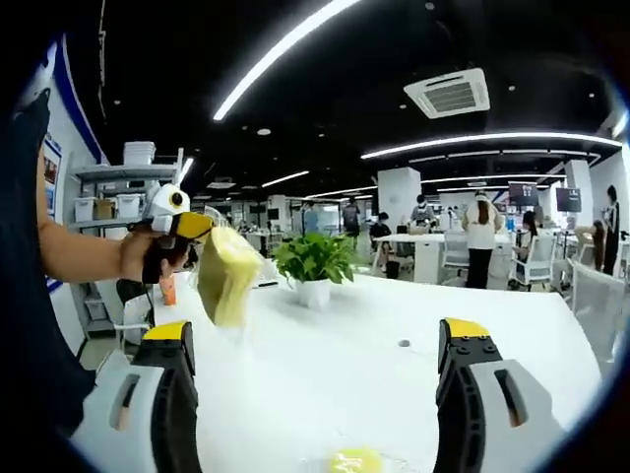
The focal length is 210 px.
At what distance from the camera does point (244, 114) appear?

Approximately 257.9 cm.

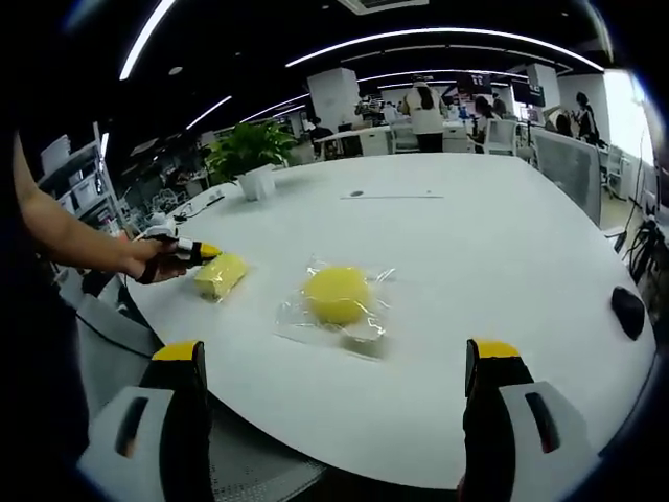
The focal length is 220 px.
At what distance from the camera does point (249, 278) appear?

Approximately 39.9 cm.

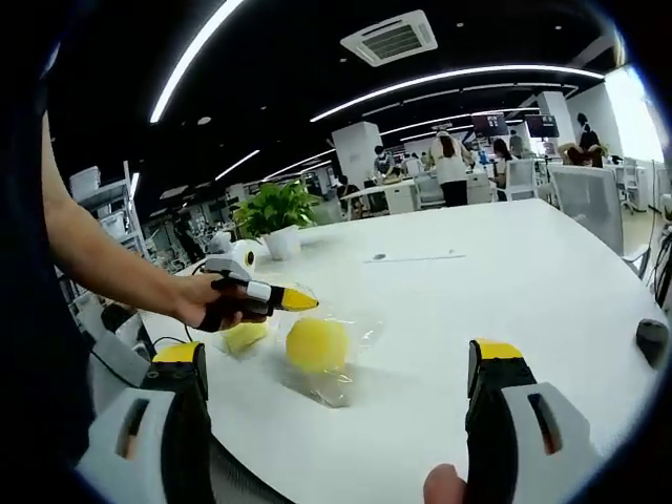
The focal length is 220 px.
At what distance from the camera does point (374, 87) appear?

Approximately 315.6 cm.

